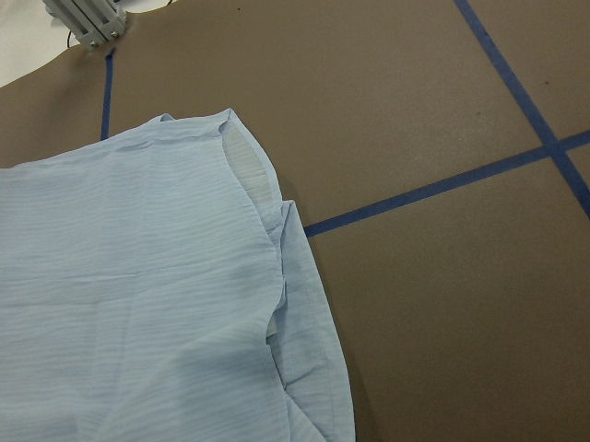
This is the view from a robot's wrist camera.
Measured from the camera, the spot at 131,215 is 41.7cm away.
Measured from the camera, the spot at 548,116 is 31.5cm away.
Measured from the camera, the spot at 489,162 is 31.5cm away.
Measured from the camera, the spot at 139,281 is 37.5cm away.
